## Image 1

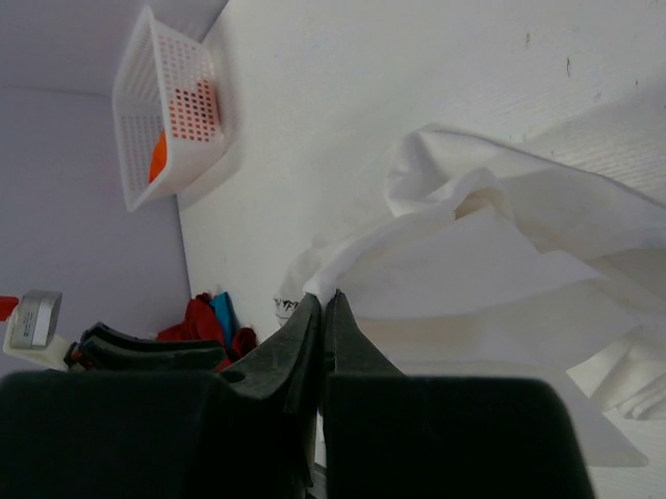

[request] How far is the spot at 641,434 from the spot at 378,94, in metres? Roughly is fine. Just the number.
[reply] 0.34
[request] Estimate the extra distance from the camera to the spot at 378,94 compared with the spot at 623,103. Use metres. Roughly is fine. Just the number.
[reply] 0.16
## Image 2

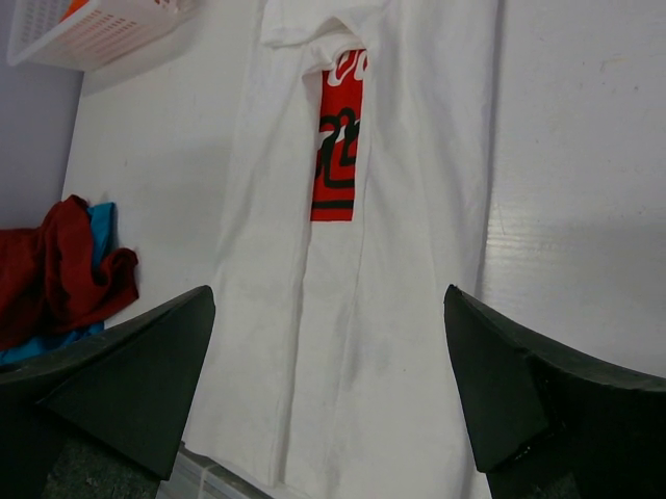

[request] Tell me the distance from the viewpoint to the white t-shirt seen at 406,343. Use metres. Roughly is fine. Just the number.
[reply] 0.29
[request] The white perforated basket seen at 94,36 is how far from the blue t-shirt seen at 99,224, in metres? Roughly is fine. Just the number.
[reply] 0.25
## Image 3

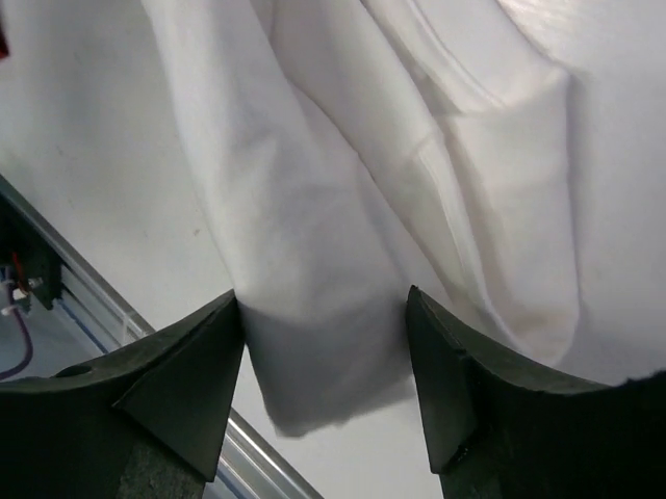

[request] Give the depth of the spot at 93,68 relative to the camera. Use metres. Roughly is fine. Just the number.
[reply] 0.26
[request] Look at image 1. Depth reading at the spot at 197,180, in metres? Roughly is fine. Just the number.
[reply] 0.80
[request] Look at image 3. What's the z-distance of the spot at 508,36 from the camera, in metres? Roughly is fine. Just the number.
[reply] 0.13
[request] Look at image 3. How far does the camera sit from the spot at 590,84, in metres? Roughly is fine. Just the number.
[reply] 0.12
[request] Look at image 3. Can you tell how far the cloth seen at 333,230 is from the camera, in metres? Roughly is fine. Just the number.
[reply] 0.13
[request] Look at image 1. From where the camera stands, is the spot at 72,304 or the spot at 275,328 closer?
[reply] spot at 275,328
